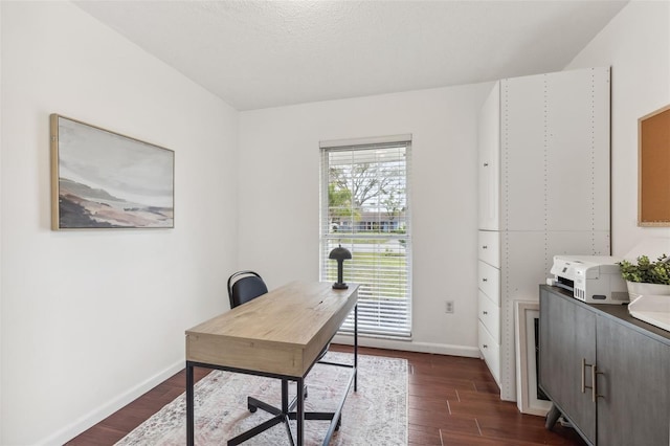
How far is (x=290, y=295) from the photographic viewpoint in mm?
2074

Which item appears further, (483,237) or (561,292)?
(483,237)

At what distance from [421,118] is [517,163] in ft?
3.91

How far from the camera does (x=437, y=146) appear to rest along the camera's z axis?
309 cm

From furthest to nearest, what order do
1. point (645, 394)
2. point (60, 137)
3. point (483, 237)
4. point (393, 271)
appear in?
point (393, 271)
point (483, 237)
point (60, 137)
point (645, 394)

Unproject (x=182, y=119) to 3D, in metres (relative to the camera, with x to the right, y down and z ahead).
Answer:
(-1.40, -0.95, 2.82)

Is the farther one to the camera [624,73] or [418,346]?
[418,346]

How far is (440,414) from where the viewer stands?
82.7 inches

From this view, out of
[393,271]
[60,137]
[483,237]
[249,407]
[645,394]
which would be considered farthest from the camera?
[393,271]

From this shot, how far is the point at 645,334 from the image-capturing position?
1191 mm

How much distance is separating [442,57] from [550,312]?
6.77ft

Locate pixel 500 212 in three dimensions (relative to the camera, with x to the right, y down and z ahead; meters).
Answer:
(1.22, -0.08, 2.27)

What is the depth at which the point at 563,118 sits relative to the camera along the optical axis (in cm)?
214

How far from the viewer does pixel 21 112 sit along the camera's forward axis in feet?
5.38

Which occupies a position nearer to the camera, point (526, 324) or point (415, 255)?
point (526, 324)

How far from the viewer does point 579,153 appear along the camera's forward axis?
83.6 inches

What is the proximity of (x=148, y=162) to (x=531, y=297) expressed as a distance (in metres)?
3.07

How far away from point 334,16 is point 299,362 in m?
2.06

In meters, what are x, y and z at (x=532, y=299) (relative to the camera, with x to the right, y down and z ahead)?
(1.43, 0.56, 2.23)

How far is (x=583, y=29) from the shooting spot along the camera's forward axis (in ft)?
7.01

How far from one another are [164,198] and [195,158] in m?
0.60

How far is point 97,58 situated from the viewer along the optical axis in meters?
2.05

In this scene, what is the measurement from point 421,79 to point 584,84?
4.14 feet
